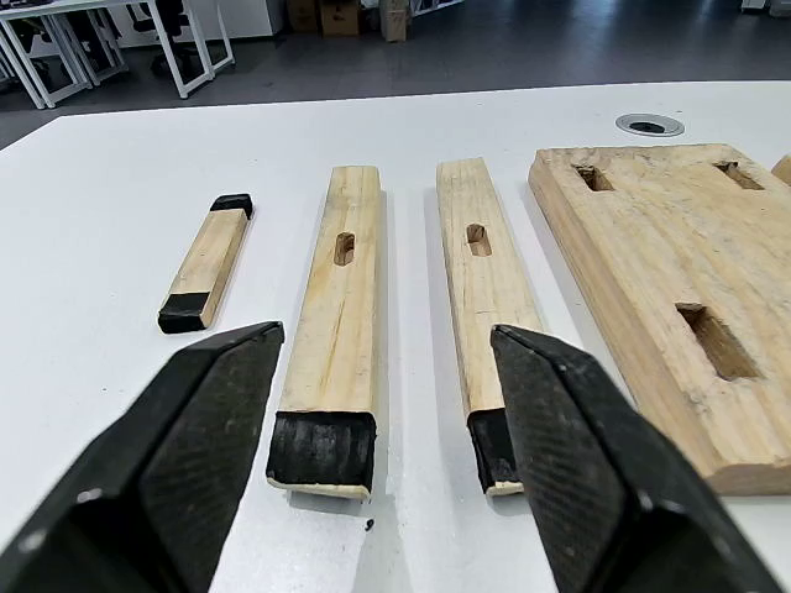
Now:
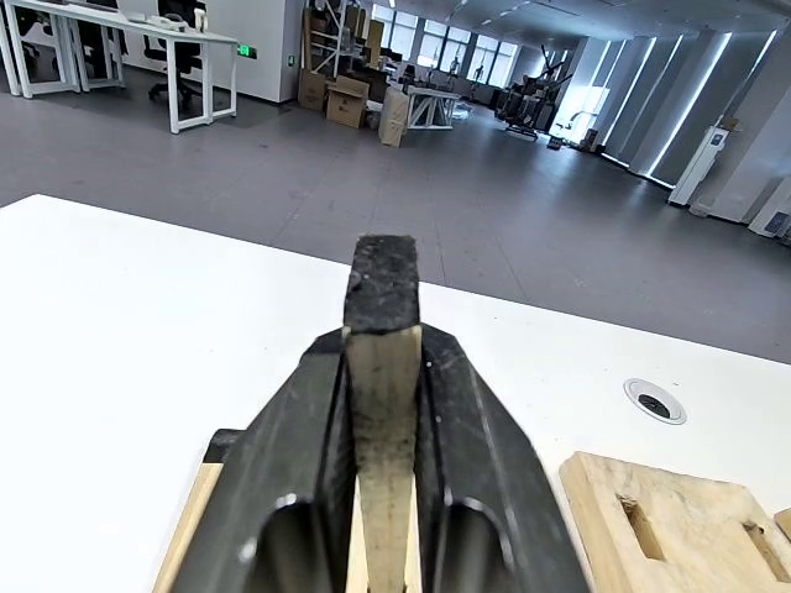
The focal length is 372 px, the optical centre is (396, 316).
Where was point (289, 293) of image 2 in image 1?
[276, 125]
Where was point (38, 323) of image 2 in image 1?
[85, 177]
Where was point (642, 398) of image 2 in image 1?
[634, 125]
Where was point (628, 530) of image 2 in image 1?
[578, 180]
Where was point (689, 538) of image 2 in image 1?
[644, 176]
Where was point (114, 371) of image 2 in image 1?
[144, 189]
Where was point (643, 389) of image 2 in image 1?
[637, 119]
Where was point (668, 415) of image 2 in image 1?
[662, 131]
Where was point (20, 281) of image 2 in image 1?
[66, 160]
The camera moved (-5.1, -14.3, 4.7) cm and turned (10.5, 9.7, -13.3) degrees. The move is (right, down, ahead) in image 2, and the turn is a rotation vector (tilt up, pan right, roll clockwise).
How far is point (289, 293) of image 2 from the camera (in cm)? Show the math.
Same point in image 1: (276, 125)
Lens distortion: small
With the camera's turn undone = (276, 125) rotated by (-10.5, -9.7, 13.3) degrees = (255, 167)
Shift in y = 167 - 293 = -126 px
Pixels from centre = 167 - 316 = -149 px
Depth = (focal length × move down - pixels from centre × move ahead) / shift = (372 × (-14.3) - (-149) × 4.7) / (-126) = (-5319.6 - (-700.3)) / (-126) = -4619.3 / (-126) = 36.7 cm
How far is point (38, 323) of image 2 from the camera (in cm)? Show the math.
Same point in image 1: (85, 177)
Lens distortion: small
With the camera's turn undone = (85, 177) rotated by (-10.5, -9.7, 13.3) degrees = (29, 155)
Shift in y = 155 - 323 = -168 px
Pixels from centre = 155 - 316 = -161 px
Depth = (focal length × move down - pixels from centre × move ahead) / shift = (372 × (-14.3) - (-161) × 4.7) / (-168) = (-5319.6 - (-756.7)) / (-168) = -4562.9 / (-168) = 27.2 cm
